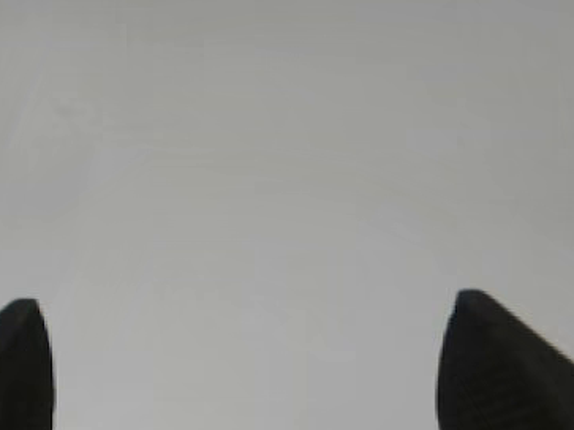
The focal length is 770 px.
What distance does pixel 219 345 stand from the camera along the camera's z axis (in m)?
0.357

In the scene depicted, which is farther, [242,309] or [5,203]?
[5,203]

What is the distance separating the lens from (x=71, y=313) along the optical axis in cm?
36.5

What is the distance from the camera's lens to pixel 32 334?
0.108m

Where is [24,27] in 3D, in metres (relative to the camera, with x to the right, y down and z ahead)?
(-0.168, -0.120, 0.491)

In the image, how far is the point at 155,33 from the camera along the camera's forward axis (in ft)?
1.599

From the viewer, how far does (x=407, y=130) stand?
440 mm

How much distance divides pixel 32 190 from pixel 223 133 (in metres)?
0.109

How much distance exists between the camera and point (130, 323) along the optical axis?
363mm

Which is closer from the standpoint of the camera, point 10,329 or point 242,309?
point 10,329

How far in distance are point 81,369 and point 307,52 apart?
23.8 cm

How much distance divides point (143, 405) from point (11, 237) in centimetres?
11.7

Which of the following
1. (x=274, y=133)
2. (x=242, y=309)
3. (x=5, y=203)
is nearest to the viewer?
(x=242, y=309)

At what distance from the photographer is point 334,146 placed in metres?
0.432

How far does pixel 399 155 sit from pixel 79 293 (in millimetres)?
185

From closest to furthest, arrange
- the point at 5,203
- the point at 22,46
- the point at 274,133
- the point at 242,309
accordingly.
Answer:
1. the point at 242,309
2. the point at 5,203
3. the point at 274,133
4. the point at 22,46

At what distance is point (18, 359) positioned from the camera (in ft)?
0.335

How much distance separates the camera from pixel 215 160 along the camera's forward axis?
0.424 m

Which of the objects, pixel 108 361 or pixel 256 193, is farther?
pixel 256 193

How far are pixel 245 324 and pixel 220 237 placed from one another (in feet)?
0.169

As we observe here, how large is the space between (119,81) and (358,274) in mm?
191

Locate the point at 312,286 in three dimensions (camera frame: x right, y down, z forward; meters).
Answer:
(0.012, 0.035, 0.377)

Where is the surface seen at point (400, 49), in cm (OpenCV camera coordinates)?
(7.0, -10.2, 48.1)
